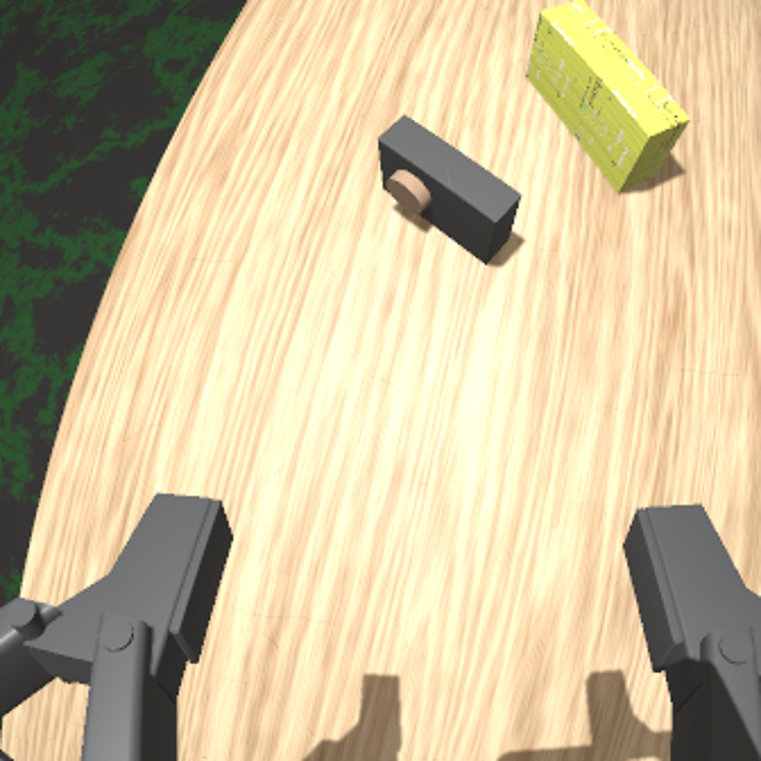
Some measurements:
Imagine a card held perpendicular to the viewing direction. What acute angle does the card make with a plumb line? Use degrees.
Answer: 76 degrees
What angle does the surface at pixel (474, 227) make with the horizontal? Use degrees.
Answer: 90 degrees
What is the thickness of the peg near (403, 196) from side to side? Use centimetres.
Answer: 2.5 centimetres
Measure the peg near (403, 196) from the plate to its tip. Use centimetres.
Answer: 0.8 centimetres
